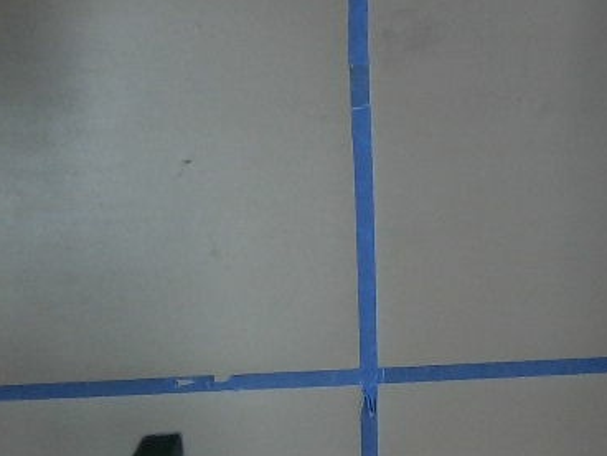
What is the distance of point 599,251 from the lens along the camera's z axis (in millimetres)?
418

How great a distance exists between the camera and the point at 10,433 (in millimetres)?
466

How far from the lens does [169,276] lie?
432 millimetres

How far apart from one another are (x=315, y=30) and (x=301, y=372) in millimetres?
193

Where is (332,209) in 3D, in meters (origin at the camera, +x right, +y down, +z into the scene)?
(0.016, -0.010, 0.416)

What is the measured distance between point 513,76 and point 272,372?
213 mm

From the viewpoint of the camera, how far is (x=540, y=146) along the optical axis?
0.401 metres

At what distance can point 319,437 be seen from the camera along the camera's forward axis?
0.459 m

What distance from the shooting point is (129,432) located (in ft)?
1.518

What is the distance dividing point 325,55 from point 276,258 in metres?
0.114

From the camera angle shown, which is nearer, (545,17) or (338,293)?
(545,17)

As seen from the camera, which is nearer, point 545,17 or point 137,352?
point 545,17

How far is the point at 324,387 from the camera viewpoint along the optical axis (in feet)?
1.474

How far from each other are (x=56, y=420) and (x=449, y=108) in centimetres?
28.6

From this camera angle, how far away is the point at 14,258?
0.432 metres

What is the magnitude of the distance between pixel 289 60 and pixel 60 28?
117 millimetres

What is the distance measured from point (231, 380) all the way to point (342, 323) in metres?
0.072

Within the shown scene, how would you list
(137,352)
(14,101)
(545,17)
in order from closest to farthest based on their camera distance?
(545,17) < (14,101) < (137,352)

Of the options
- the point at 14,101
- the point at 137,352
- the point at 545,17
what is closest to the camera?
the point at 545,17

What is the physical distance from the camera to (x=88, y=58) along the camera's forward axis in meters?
0.396

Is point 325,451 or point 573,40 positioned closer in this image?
point 573,40

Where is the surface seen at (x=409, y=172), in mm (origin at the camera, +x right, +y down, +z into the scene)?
(57, -30, 408)

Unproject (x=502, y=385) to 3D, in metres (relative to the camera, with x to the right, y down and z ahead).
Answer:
(0.115, 0.091, 0.445)
